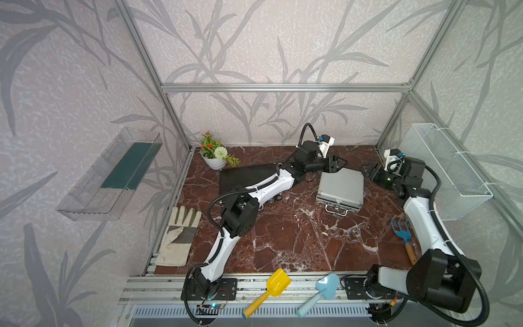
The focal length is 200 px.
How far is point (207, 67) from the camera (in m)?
0.906
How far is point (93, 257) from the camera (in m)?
0.635
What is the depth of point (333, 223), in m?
0.922
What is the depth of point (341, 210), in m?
0.950
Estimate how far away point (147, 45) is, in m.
0.827
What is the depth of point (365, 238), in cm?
87.8
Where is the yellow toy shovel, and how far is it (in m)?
(277, 284), 0.762 m
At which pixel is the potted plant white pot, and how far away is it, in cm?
(214, 153), 99.4 cm
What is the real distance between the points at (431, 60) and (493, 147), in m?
0.446
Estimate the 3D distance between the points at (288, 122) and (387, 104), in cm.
53.3
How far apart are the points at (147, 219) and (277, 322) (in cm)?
68.1
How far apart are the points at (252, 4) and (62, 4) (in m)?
0.550
